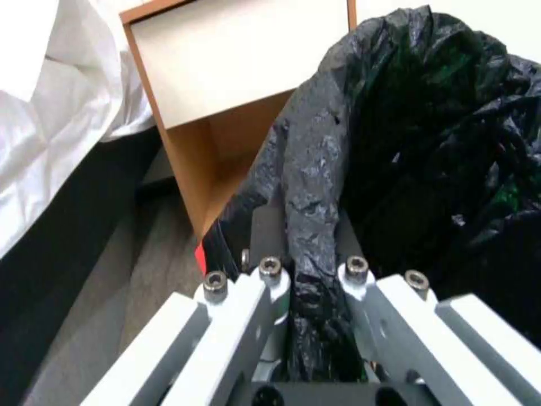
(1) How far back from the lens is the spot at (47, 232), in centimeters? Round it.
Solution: 34 cm
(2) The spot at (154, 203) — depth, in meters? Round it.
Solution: 0.90 m
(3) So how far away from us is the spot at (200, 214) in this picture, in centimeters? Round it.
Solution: 66 cm
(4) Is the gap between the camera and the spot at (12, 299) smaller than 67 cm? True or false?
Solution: true
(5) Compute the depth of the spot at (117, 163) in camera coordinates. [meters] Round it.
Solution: 0.52 m
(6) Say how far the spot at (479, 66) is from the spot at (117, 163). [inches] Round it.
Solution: 21 in
